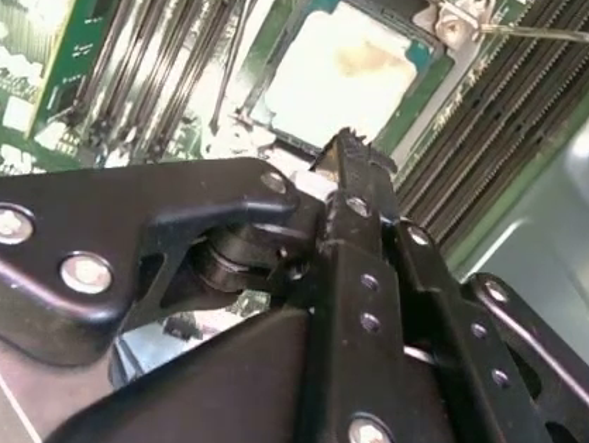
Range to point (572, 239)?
0.195 metres

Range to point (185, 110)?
0.205 metres

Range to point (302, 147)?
0.209 metres

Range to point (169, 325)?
0.263 metres

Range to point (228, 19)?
0.186 metres

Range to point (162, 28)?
0.187 metres

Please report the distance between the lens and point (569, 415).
0.099 metres

